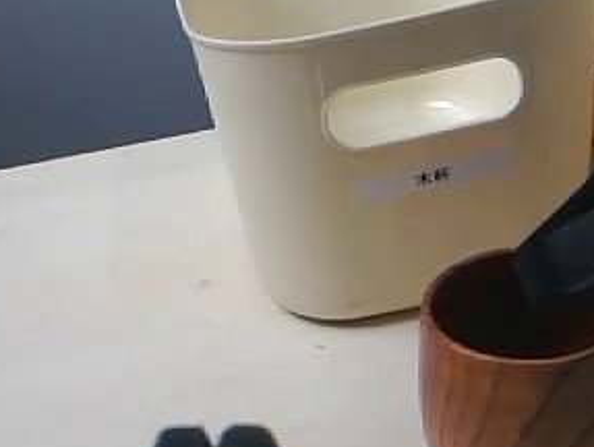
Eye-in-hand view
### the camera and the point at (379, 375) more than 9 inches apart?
yes

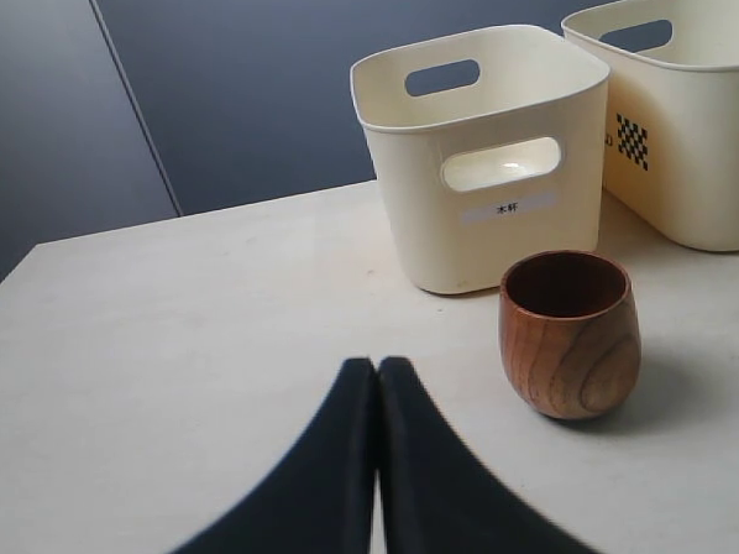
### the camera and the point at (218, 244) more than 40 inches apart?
no

